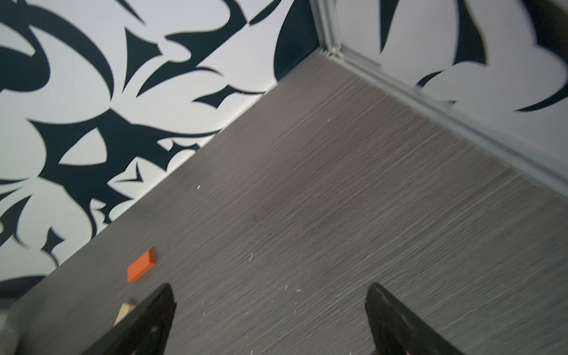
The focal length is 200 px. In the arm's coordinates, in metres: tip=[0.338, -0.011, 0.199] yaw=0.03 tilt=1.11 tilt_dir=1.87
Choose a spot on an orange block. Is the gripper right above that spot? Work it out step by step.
Orange block: at (144, 263)
Spot straight below the gripper: (350, 308)
Error right in the picture: about -0.387 m
Error up in the picture: about 0.076 m
Picture right, in the arm's axes = (cos(yaw), sin(yaw)) = (cos(0.03), sin(0.03)) = (1.000, 0.030)
Picture up, in the arm's axes = (-sin(yaw), cos(yaw)) = (-0.030, 1.000)
Move = error right * picture right + error up * picture up = -0.387 * (1.000, 0.030) + 0.076 * (-0.030, 1.000) = (-0.389, 0.064) m
New position = tip + move = (0.338, -0.011) + (-0.389, 0.064) = (-0.051, 0.053) m
Length of the move = sqrt((-0.389)^2 + 0.064^2) = 0.394 m
Lined up (within 0.02 m)? 0.394 >= 0.02, so no
